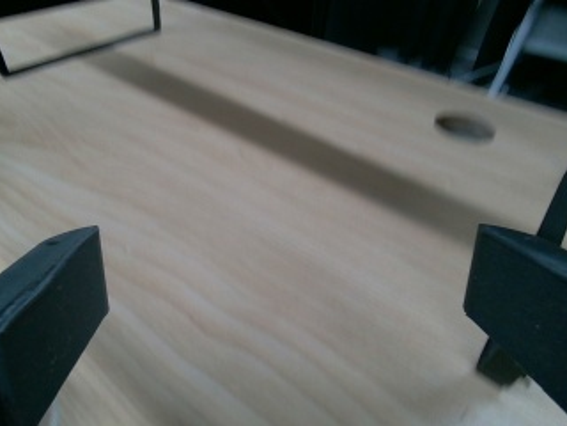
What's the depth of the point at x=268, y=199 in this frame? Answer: roughly 10.2in
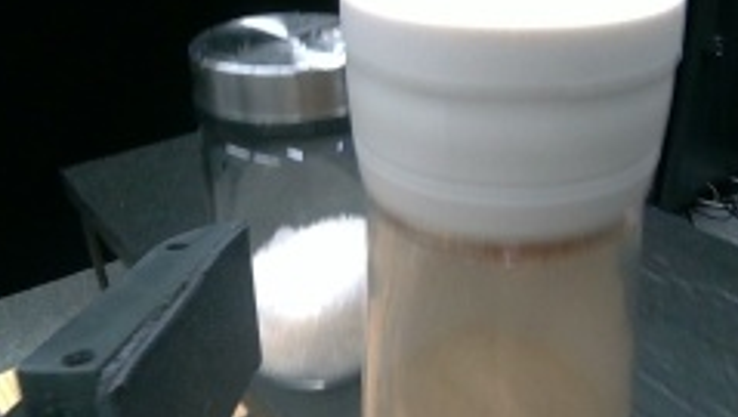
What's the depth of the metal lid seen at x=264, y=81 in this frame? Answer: roughly 7.2in
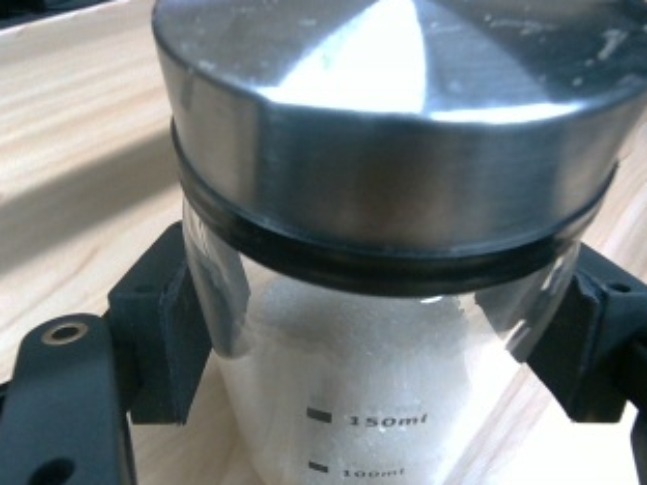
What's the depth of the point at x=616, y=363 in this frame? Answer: roughly 3.3in
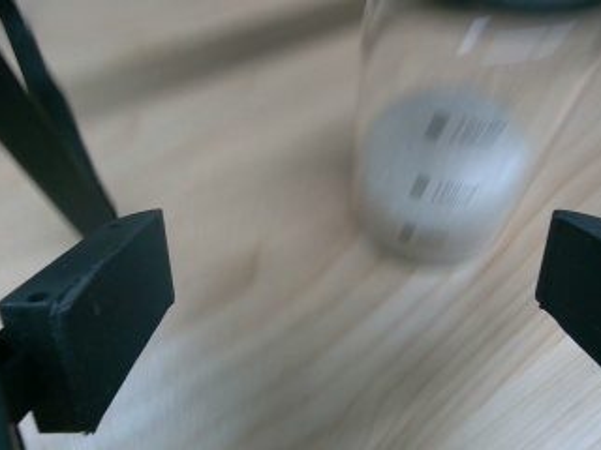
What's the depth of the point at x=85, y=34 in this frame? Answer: roughly 11.6in
